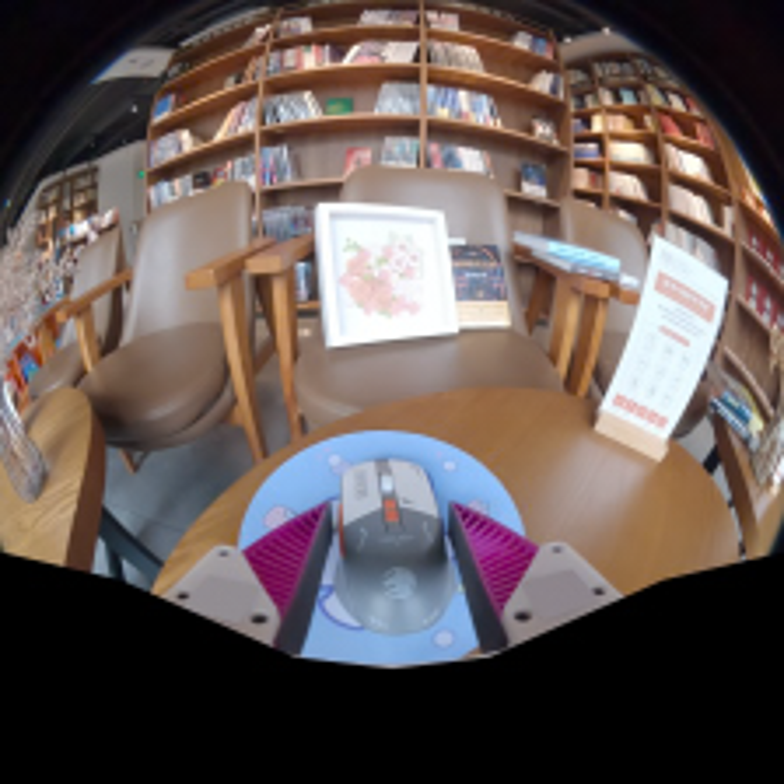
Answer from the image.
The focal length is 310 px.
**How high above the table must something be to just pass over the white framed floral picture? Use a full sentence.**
Measured up from the table, the highest point of the white framed floral picture is at 6.0in.

